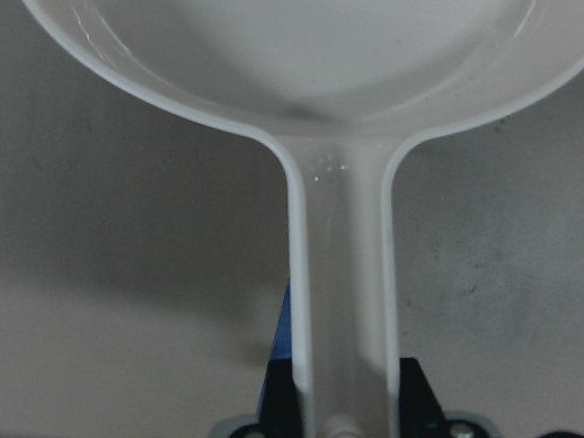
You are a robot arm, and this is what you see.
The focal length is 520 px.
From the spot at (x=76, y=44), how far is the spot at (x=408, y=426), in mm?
145 mm
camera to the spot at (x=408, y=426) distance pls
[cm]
12.9 cm
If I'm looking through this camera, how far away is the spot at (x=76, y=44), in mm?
161 mm
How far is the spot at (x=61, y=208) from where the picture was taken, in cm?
22.7 cm
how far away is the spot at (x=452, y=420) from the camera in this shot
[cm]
12.0 cm
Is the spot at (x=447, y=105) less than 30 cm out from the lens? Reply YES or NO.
YES
